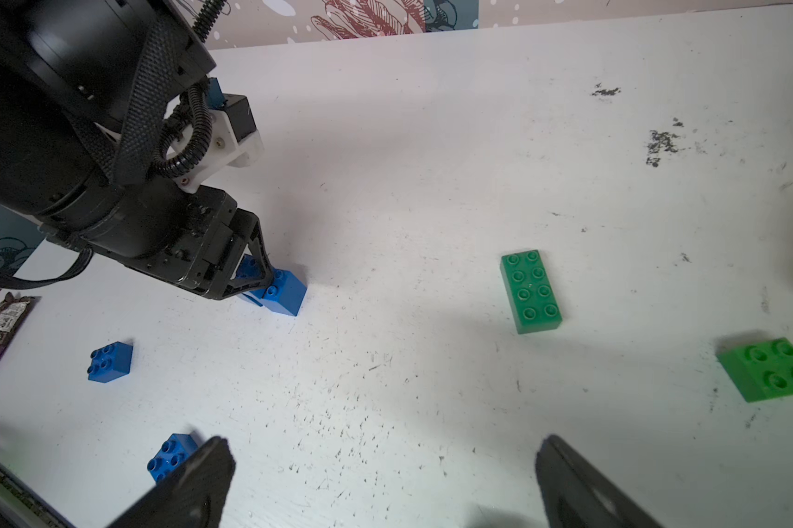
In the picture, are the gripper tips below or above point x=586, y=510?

Above

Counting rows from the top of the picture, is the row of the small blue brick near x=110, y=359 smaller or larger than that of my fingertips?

Smaller

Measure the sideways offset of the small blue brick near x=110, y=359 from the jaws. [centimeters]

29.8 cm to the left

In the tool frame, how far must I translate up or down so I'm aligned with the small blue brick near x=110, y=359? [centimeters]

13.9 cm down

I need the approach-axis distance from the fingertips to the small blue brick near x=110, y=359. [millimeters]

Roughly 197 mm

